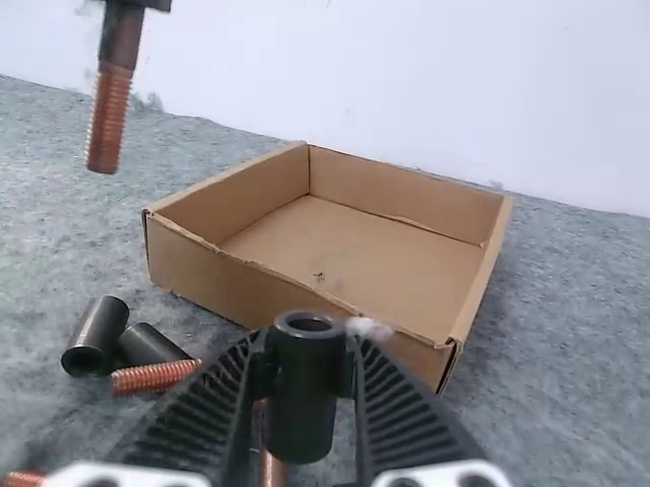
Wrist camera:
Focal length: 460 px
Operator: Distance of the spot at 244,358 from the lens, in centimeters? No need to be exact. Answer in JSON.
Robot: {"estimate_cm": 11}
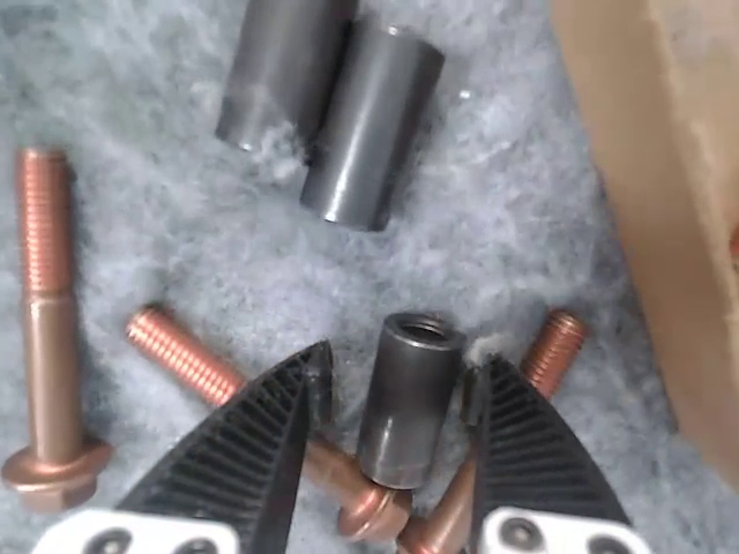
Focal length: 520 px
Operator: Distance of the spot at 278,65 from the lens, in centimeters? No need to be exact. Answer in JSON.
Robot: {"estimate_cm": 10}
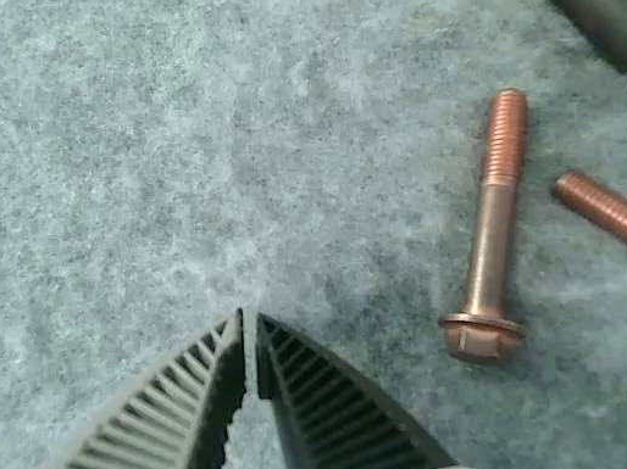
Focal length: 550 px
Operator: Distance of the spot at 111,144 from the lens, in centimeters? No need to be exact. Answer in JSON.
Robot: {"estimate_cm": 16}
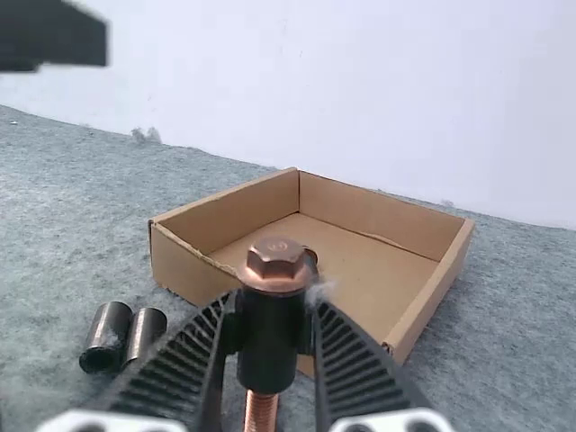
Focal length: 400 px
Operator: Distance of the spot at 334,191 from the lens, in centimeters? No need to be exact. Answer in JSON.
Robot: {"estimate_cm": 33}
